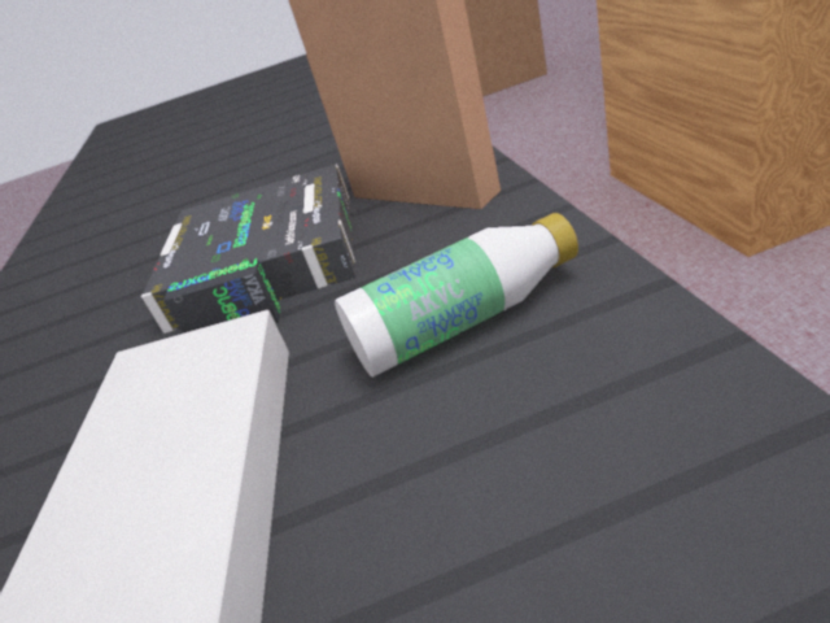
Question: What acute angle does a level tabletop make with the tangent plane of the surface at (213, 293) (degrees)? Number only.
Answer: 89

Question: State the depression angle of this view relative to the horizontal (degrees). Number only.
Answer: 34

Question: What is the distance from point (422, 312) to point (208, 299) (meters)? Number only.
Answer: 0.160

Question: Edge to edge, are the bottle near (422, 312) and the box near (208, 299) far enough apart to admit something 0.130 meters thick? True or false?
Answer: False.

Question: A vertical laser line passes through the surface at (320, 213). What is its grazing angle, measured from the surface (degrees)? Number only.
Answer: 90

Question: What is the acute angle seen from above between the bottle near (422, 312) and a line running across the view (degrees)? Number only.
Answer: 25

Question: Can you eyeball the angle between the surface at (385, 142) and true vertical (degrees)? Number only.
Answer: 0

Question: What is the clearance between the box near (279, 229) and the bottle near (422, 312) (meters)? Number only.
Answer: 0.079

